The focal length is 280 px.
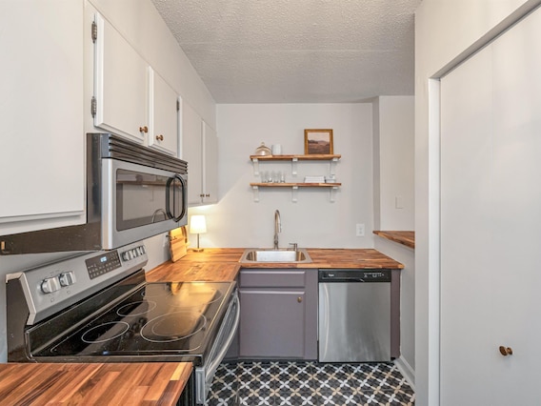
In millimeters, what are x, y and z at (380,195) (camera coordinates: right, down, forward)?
(1095, -70, 2737)

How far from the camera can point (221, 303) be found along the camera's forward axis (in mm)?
1375

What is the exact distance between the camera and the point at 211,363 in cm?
107

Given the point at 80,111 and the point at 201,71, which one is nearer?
the point at 80,111

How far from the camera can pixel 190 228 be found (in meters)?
2.72

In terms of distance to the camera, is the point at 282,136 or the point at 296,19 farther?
the point at 282,136

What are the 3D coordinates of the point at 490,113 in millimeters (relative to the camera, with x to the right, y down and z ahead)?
(852, -344, 1060)

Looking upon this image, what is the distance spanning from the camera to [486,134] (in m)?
1.08

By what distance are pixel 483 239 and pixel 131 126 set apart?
5.03 feet

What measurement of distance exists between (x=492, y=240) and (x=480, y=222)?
90 millimetres

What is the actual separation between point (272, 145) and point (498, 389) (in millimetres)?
2433

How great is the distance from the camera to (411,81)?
2396 millimetres

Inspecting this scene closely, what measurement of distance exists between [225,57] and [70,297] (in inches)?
69.1

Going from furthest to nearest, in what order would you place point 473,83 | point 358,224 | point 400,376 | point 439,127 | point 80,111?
point 358,224, point 400,376, point 439,127, point 473,83, point 80,111

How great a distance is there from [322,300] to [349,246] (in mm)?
839

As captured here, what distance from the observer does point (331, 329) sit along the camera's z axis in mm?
2269

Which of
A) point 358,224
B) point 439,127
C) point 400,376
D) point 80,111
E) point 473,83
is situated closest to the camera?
point 80,111

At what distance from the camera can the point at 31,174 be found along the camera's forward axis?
69 cm

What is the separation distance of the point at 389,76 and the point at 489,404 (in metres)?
2.22

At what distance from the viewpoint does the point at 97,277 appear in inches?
47.2

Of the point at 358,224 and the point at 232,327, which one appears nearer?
the point at 232,327

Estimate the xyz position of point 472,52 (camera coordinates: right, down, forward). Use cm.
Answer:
(86, -63, 116)

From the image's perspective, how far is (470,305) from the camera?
1180 millimetres
